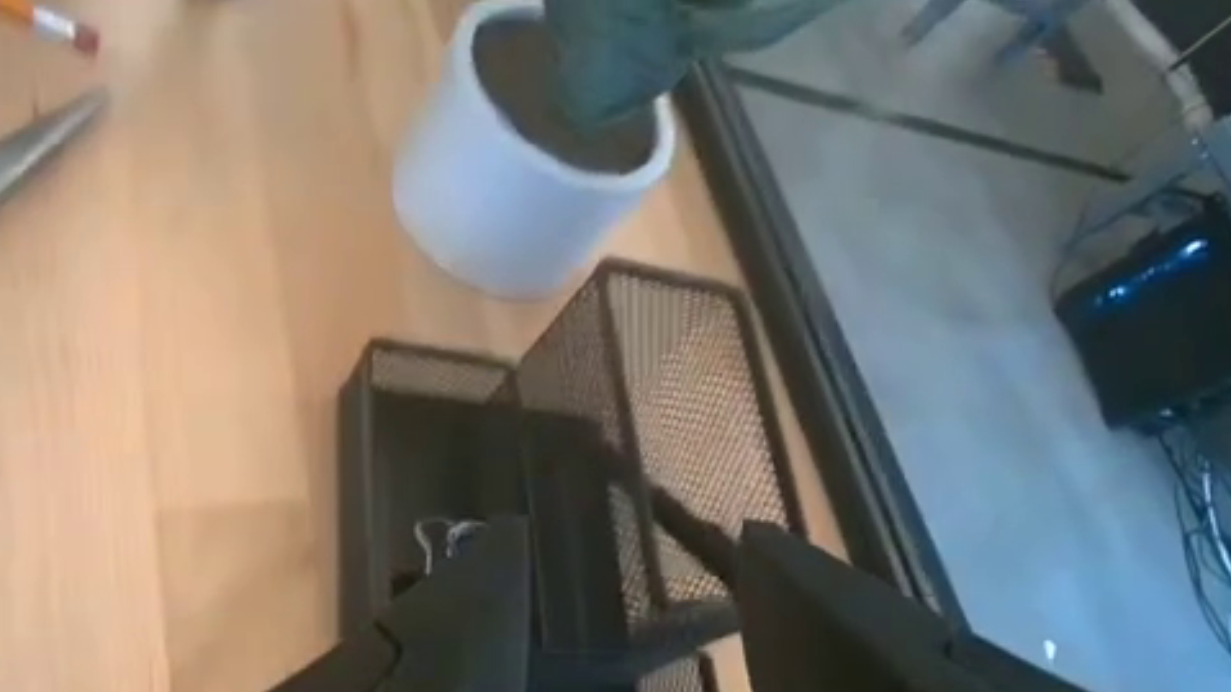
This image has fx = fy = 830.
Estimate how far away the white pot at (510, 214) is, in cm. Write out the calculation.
Real size ≈ 8.1 cm
Edge pixels: (436, 91), (612, 228)
Apparent size = √((612 - 436)² + (228 - 91)²) = 223 px
Distance = focal length × real size / apparent size = 830 × 8.1 / 223 = 30.1 cm
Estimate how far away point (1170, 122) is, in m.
3.574
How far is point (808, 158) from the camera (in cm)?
226.4
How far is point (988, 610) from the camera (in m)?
1.803
